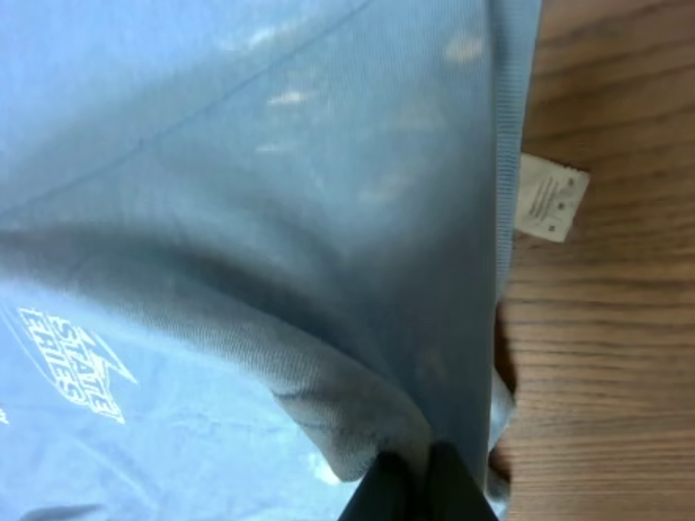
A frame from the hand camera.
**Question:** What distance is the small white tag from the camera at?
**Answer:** 0.176 m

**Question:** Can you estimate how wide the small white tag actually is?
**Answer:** 0.021 m

